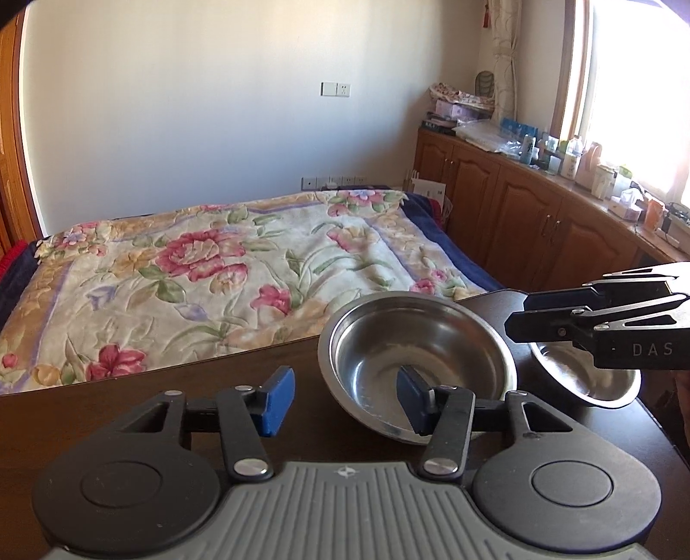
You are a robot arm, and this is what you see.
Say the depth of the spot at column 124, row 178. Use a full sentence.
The distance from the camera to the spot at column 124, row 178 is 1411 millimeters.

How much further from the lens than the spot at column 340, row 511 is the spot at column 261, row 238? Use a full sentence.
Depth-wise, the spot at column 261, row 238 exceeds the spot at column 340, row 511 by 887 millimeters.

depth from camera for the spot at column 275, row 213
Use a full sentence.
The estimated depth of the spot at column 275, row 213 from the camera is 1072 millimeters.

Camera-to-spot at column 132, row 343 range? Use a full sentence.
The spot at column 132, row 343 lies at roughly 558 millimeters from the camera.

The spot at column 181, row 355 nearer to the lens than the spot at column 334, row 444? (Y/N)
N

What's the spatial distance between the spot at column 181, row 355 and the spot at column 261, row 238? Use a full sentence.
Between the spot at column 181, row 355 and the spot at column 261, row 238, the distance is 479 millimeters.

